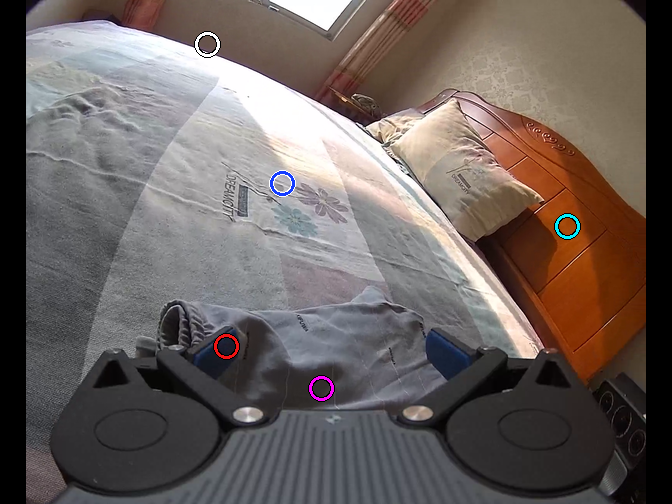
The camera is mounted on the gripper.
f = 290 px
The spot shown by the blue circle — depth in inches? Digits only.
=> 18.4
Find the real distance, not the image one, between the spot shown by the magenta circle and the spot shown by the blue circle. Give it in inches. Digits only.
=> 14.0
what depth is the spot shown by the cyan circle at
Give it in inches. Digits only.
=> 31.8
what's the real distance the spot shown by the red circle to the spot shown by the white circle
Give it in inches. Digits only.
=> 99.6
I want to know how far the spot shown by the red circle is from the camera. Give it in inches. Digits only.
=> 4.8
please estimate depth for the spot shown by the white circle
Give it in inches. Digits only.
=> 65.1
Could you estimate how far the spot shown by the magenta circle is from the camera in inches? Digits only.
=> 8.1
